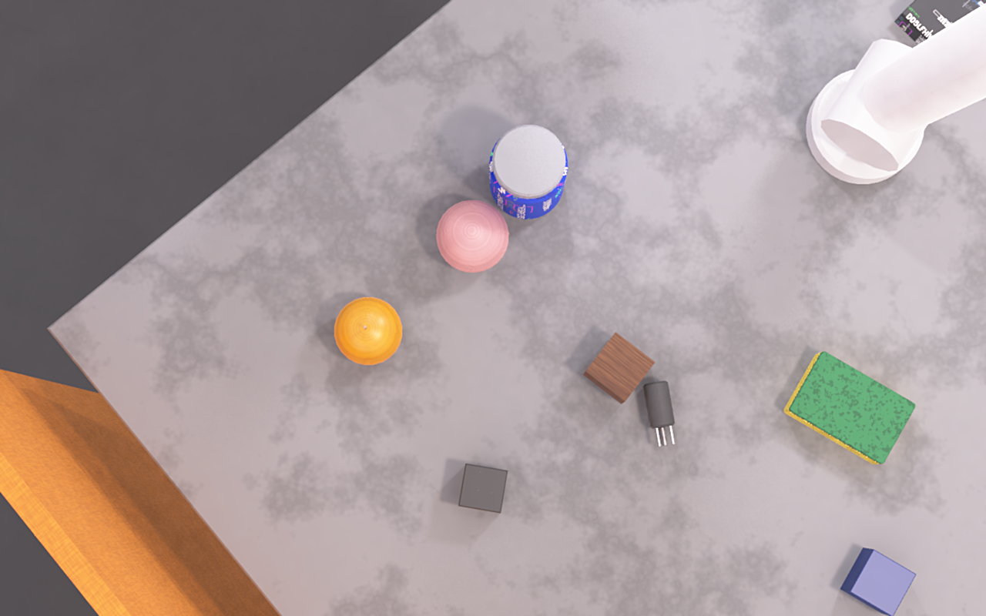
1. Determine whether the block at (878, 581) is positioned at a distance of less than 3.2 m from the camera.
yes
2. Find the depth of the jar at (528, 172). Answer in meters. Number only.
1.43
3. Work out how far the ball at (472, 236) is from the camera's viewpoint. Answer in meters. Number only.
1.47
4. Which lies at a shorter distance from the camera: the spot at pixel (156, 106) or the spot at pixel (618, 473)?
spot at pixel (618, 473)
